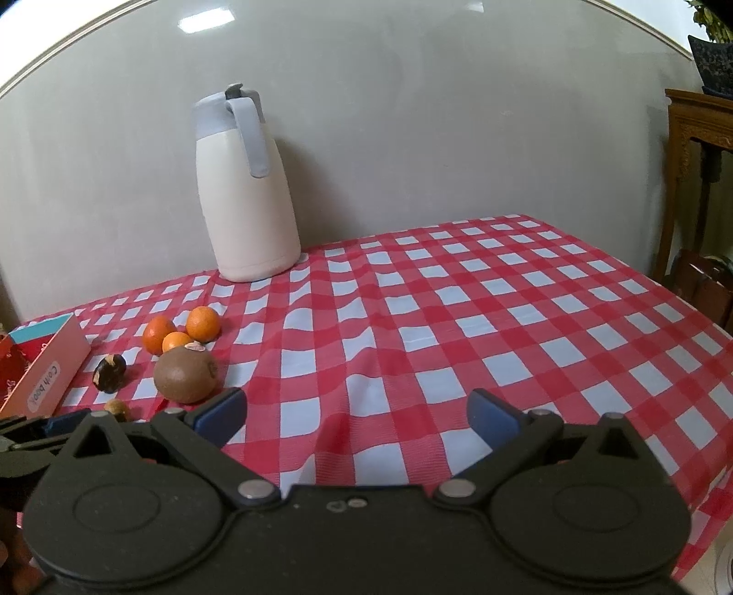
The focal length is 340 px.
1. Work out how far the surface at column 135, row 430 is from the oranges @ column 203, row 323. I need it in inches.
10.6
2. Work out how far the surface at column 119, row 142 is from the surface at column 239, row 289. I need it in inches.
14.6
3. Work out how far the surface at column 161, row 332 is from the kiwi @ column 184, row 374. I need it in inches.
4.0
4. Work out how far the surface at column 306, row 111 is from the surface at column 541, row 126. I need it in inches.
18.0
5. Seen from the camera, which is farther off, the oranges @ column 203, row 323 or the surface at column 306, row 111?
surface at column 306, row 111
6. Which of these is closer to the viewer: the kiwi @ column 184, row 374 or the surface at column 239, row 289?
kiwi @ column 184, row 374
